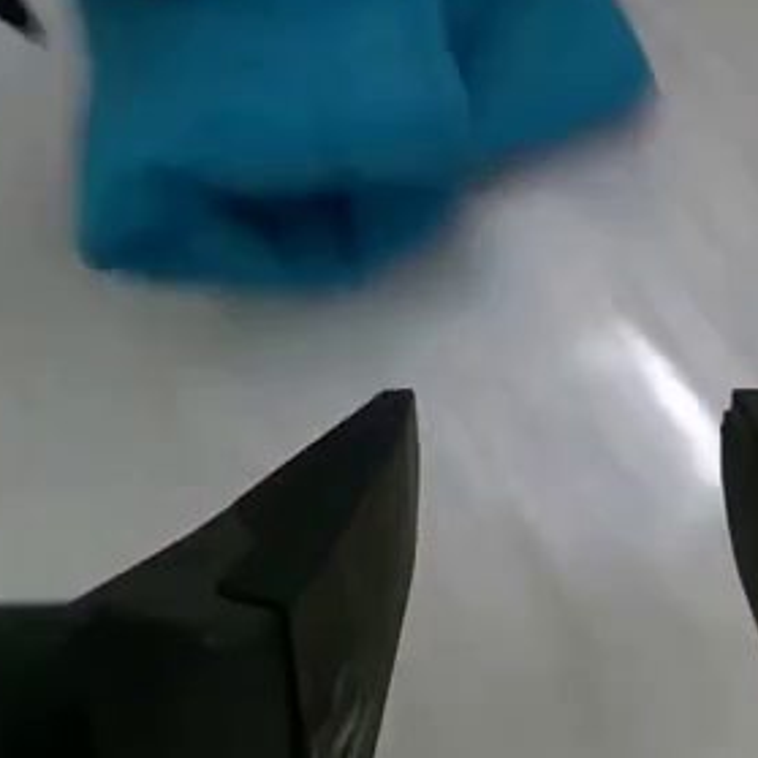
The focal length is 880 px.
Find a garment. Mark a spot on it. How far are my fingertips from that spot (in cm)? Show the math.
Where the fingertips would meet: pixel (571, 433), depth ~ 10.9 cm
Garment: pixel (321, 63), depth ~ 22.9 cm
Forward = object depth - fingertip depth = 22.9 - 10.9 = 12.0 cm
Right of the fingertips ~ -5.3 cm
Down from the fingertips ~ -7.5 cm
Total distance = sqrt(forward**2 + right**2 + down**2) = sqrt(12.0**2 + (-5.3)**2 + (-7.5)**2) = 15.1 cm
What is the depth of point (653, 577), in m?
0.220
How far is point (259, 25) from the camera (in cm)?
23.3
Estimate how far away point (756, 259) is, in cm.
24.7
